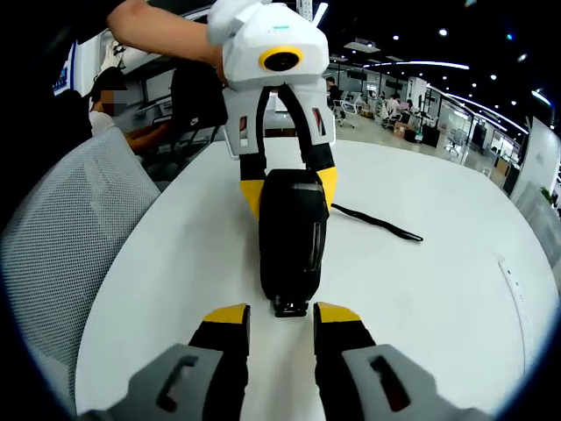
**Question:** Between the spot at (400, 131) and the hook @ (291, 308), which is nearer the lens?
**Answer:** The hook @ (291, 308)

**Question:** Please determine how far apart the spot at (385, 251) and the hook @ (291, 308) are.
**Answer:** 12.2 cm

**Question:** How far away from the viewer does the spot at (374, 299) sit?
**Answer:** 13.8 cm

